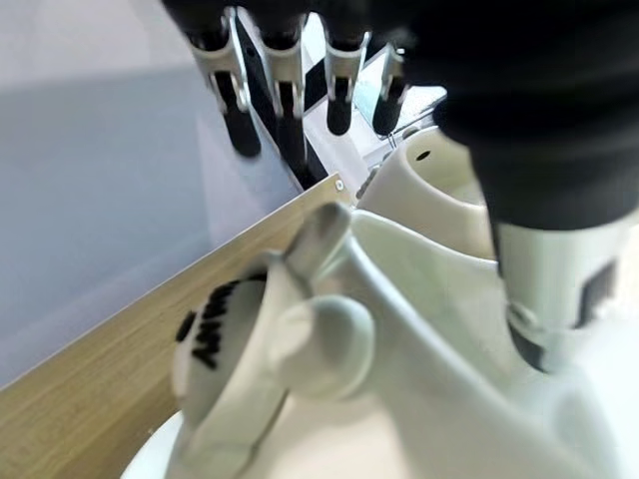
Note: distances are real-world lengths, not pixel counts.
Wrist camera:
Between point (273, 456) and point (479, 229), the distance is 17.7 cm.
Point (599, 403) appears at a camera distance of 10.2 cm.
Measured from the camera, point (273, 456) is 9.1 cm away.
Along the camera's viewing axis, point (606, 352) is 11.9 cm out.
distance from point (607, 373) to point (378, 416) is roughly 8.9 cm
